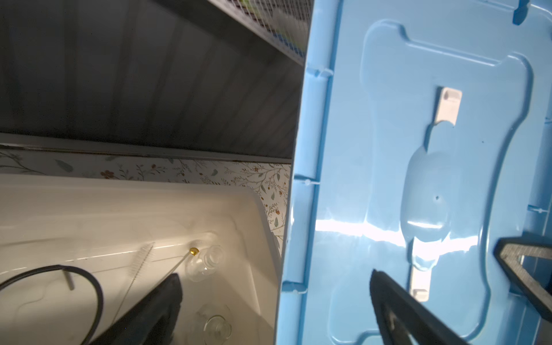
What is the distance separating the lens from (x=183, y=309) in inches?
13.04

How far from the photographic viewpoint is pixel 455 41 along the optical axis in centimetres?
13.4

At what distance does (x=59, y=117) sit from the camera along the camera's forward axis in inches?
13.06

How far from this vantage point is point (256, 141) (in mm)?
627

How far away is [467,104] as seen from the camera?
143 mm

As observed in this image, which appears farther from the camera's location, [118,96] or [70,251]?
[118,96]

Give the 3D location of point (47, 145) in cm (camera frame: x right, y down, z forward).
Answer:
(-39.2, -4.3, 33.0)

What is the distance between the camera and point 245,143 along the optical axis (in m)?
0.611

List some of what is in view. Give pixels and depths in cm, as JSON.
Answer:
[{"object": "box", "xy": [119, 209], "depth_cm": 23.4}, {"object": "lid", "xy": [373, 230], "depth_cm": 14.6}]

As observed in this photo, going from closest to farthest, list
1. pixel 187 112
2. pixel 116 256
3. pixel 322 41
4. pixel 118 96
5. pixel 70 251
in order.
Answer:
pixel 322 41, pixel 70 251, pixel 116 256, pixel 118 96, pixel 187 112

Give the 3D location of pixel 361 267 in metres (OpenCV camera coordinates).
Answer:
(0.065, 0.068, 0.149)

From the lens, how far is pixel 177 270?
13.97 inches

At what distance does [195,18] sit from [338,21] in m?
0.263

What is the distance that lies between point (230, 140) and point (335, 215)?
1.581ft

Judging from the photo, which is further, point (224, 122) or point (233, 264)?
point (224, 122)

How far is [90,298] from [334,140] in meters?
0.381

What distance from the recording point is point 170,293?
0.084 m

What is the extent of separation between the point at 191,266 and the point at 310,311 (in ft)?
0.990
